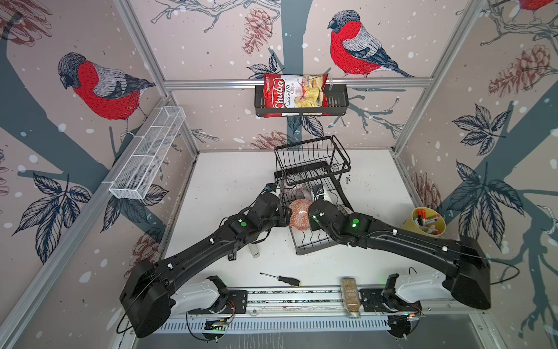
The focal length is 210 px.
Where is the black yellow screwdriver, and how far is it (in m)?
(295, 282), 0.774 m
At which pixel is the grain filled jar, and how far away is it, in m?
(350, 297), 0.713 m
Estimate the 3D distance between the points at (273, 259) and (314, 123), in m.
0.712
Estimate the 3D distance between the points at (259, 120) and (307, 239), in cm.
64.7
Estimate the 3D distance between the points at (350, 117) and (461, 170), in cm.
53.3
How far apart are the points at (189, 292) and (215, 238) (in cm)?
16.7
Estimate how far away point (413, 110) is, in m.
1.068
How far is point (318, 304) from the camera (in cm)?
75.0
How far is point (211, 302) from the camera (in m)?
0.619
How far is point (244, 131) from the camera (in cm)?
117.9
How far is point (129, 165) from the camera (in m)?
0.714
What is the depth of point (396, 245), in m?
0.482
